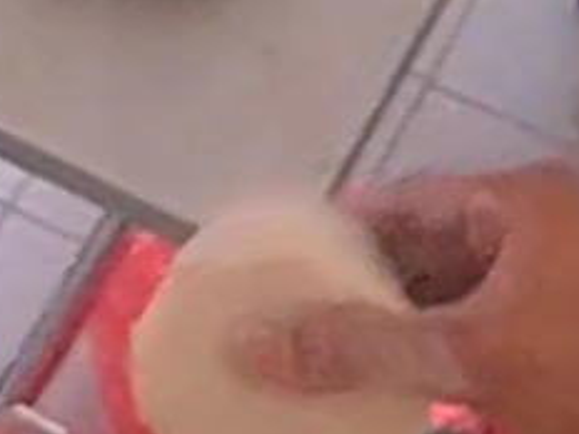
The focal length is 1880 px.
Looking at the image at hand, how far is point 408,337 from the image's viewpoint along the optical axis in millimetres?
508

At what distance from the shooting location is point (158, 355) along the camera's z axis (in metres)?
0.52

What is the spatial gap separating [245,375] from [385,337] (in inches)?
1.55

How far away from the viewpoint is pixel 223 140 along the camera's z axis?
35.75 inches

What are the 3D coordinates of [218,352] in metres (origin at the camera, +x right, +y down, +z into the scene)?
(-0.019, 0.037, 0.514)

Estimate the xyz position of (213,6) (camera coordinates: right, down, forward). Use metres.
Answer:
(-0.038, -0.106, 0.941)

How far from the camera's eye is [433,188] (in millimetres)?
557

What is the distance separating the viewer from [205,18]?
93.5cm

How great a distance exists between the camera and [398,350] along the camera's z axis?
508 mm

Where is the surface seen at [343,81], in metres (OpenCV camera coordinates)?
(0.027, -0.068, 0.950)

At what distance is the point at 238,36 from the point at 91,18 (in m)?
0.07

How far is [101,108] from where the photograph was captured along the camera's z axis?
908mm

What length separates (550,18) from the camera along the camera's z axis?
190.6cm

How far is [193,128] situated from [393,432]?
41.3 centimetres

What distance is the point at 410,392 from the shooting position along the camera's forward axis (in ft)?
1.68
